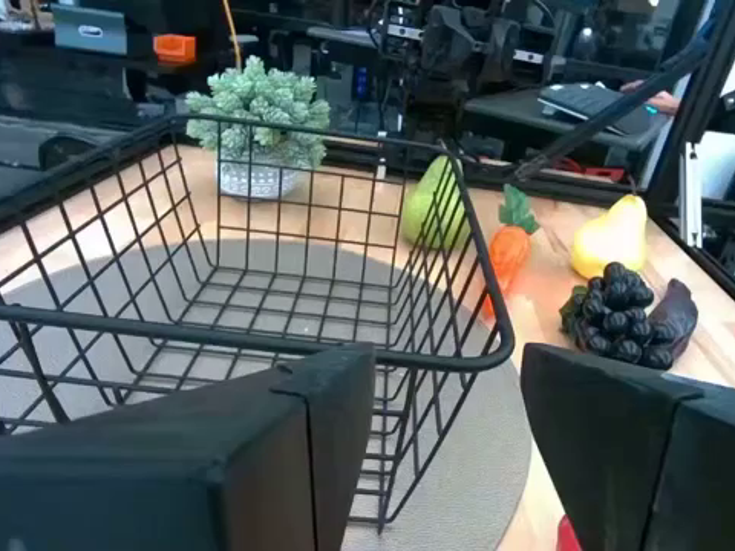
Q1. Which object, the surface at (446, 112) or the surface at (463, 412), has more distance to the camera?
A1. the surface at (446, 112)

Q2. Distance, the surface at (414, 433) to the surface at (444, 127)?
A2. roughly 0.539 m

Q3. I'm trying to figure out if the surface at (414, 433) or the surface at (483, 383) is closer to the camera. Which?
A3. the surface at (414, 433)

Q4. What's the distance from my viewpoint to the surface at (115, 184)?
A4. roughly 0.595 m

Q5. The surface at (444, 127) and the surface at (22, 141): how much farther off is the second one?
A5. roughly 2.817 m

